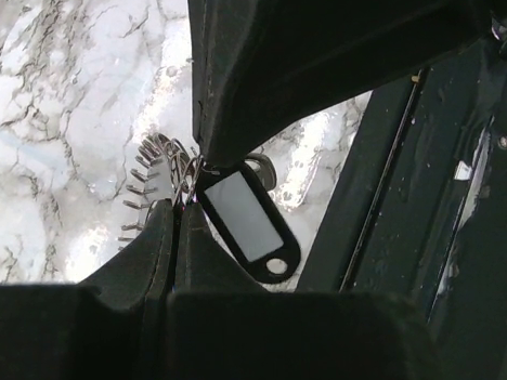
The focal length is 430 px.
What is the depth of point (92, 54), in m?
0.326
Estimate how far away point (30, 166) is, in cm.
30.8
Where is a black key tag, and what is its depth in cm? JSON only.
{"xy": [254, 228], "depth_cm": 14.8}
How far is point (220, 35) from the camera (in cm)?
8.9
